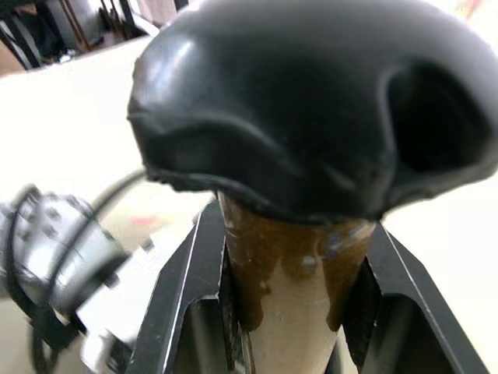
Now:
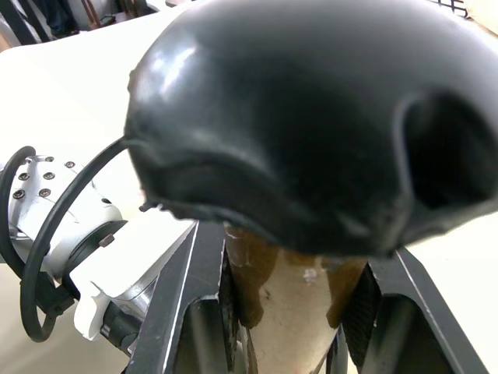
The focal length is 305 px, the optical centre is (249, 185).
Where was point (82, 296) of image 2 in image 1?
[92, 331]
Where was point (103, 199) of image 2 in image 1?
[107, 236]
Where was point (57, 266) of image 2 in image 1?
[65, 301]
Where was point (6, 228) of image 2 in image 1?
[12, 267]
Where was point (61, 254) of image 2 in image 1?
[68, 289]
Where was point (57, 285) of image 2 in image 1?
[64, 320]
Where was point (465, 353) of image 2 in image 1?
on the gripper
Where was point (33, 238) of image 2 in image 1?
[40, 275]
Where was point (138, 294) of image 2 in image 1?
hidden
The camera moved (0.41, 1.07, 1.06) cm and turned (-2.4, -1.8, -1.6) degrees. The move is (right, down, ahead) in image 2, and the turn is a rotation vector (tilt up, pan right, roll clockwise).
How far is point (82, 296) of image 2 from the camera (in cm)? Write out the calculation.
Same point in image 1: (92, 331)
Lens distortion: small
Without the rotation = (92, 331) rotated by (2.4, 1.8, 1.6) degrees = (103, 309)
Parallax in x = 103 − 82 = 21 px
Pixels from centre = 103 − 249 = -146 px
Depth = (focal length × move right − pixels from centre × move ahead) ÷ parallax = (305 × 0.41 − (-146) × 1.06) ÷ 21 = (125.05 − (-154.76)) ÷ 21 = 279.81 ÷ 21 = 13.3 cm
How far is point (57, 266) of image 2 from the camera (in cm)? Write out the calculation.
Same point in image 1: (65, 301)
Lens distortion: small
Without the rotation = (65, 301) rotated by (2.4, 1.8, 1.6) degrees = (77, 280)
Parallax in x = 77 − 57 = 20 px
Pixels from centre = 77 − 249 = -172 px
Depth = (focal length × move right − pixels from centre × move ahead) ÷ parallax = (305 × 0.41 − (-172) × 1.06) ÷ 20 = (125.05 − (-182.32)) ÷ 20 = 307.37 ÷ 20 = 15.4 cm
